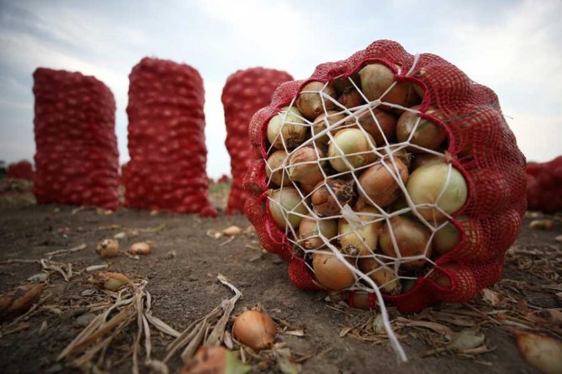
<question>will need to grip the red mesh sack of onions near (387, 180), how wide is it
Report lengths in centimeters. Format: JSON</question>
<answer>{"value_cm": 37.2}</answer>
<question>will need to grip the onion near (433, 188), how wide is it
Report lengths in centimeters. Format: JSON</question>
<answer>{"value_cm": 7.9}</answer>
